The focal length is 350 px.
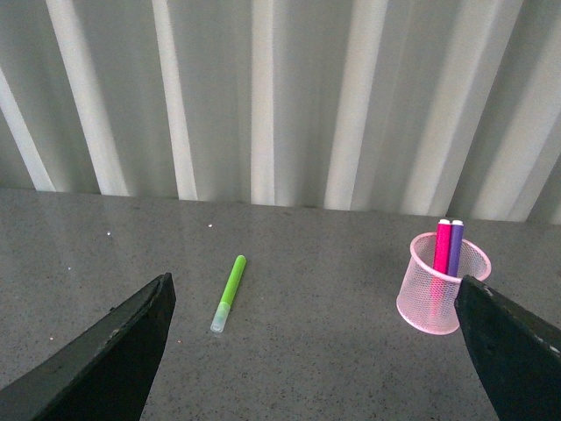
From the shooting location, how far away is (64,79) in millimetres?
597

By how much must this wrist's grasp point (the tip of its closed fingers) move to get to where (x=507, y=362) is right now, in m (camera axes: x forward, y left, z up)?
(-0.023, -0.043, -0.012)

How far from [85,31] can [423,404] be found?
67.0 centimetres

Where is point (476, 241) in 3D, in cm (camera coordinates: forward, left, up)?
(61.7, -34.8, -4.6)

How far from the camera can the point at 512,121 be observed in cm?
60.0

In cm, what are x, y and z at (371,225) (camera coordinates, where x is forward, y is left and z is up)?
(64.3, -16.7, -1.9)

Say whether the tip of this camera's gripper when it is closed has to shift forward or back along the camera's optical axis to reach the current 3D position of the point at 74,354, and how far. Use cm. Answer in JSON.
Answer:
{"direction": "back", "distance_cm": 3.6}

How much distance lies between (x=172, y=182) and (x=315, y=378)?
0.49 meters

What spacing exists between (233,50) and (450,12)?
1.102 feet

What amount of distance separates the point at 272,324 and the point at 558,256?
51.1cm

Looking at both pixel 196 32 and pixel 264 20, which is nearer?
pixel 264 20

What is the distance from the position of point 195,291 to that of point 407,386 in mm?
286

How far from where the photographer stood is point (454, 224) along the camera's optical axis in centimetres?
41.4

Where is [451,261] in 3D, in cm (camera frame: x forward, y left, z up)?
(41.3, -20.4, -5.5)

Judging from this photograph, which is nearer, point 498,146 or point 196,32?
point 196,32

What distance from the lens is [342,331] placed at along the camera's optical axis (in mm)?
432

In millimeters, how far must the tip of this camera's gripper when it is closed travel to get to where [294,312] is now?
369

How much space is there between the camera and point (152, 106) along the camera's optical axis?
62.3 centimetres

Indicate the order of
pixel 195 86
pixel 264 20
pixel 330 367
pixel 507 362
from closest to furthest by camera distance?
1. pixel 507 362
2. pixel 330 367
3. pixel 264 20
4. pixel 195 86

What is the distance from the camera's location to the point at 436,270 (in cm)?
42.3

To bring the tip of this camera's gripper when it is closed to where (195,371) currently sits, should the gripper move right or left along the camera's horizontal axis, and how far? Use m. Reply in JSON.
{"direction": "left", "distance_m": 0.101}

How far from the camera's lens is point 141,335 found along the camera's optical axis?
0.262 ft

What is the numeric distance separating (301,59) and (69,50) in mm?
362

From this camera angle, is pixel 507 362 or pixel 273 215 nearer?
pixel 507 362

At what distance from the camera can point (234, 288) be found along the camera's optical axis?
1.565ft

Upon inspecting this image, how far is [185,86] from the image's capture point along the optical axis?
1.834 ft

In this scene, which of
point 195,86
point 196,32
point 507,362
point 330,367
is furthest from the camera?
point 195,86
